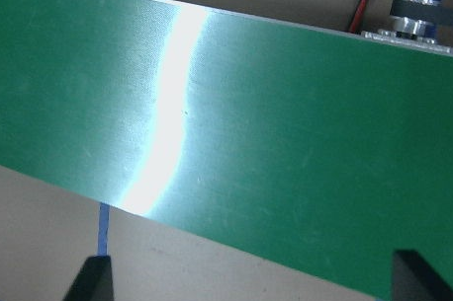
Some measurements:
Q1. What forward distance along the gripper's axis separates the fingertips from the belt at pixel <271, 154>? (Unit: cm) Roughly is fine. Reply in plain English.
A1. 12 cm in the pointing direction.

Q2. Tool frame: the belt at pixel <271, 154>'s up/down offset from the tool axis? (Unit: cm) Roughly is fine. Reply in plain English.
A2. Nudge it 1 cm up.

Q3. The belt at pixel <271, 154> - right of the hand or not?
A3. Yes.

